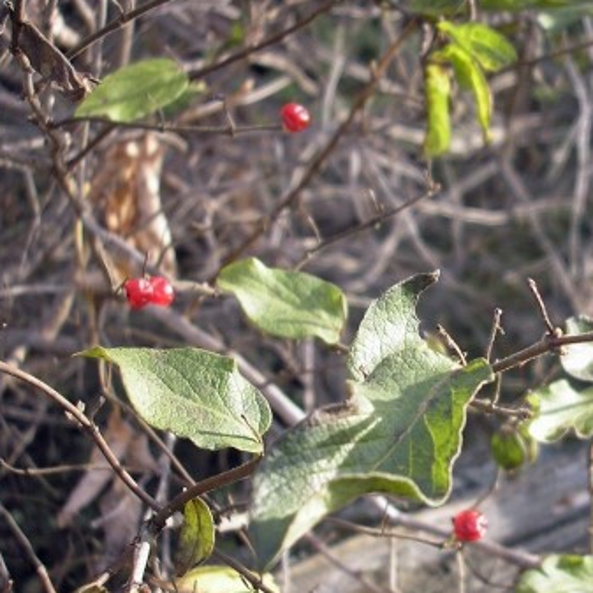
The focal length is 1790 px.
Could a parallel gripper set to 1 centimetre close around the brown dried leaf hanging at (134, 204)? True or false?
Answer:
False
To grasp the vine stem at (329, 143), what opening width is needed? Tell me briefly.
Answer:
Somewhere near 0.3 centimetres.
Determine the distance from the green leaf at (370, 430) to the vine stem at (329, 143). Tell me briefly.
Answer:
approx 19.1 centimetres
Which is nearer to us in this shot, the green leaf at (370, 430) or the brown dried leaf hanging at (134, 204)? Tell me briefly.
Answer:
It's the green leaf.
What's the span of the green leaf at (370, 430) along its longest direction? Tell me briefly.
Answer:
I'd say 6.3 centimetres.
